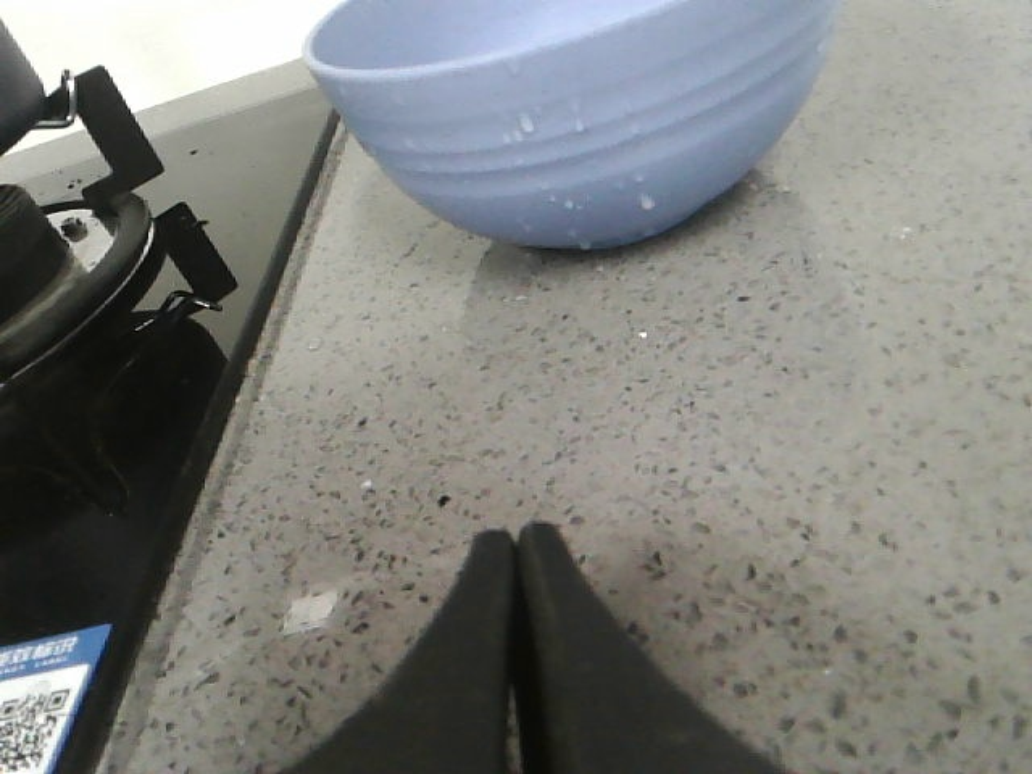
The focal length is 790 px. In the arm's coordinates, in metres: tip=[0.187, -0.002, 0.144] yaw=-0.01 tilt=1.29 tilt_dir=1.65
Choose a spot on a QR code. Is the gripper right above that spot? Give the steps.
QR code: at (41, 694)
Where the gripper would land: (578, 682)
Error right in the image ≈ -0.106 m
Error up in the image ≈ 0.014 m
Image right, in the arm's axes = (cos(yaw), sin(yaw)) = (cos(-0.01), sin(-0.01)) = (1.000, -0.010)
Image up, in the arm's axes = (-sin(yaw), cos(yaw)) = (0.010, 1.000)
Move = error right × image right + error up × image up = -0.106 × (1.000, -0.010) + 0.014 × (0.010, 1.000) = (-0.106, 0.015) m
New position = tip + move = (0.187, -0.002) + (-0.106, 0.015) = (0.081, 0.013) m
Length of the move = √((-0.106)² + 0.015²) = 0.107 m
Lined up (within 0.02 m)? 0.107 ≥ 0.02, so no
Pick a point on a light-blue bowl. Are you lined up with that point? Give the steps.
Light-blue bowl: at (579, 112)
Where the gripper would land: (578, 682)
Error right in the image ≈ 0.024 m
Error up in the image ≈ 0.083 m
Image right, in the arm's axes = (cos(yaw), sin(yaw)) = (cos(-0.01), sin(-0.01)) = (1.000, -0.010)
Image up, in the arm's axes = (-sin(yaw), cos(yaw)) = (0.010, 1.000)
Move = error right × image right + error up × image up = 0.024 × (1.000, -0.010) + 0.083 × (0.010, 1.000) = (0.025, 0.083) m
New position = tip + move = (0.187, -0.002) + (0.025, 0.083) = (0.212, 0.081) m
Length of the move = √(0.025² + 0.083²) = 0.087 m
Lined up (within 0.02 m)? 0.087 ≥ 0.02, so no
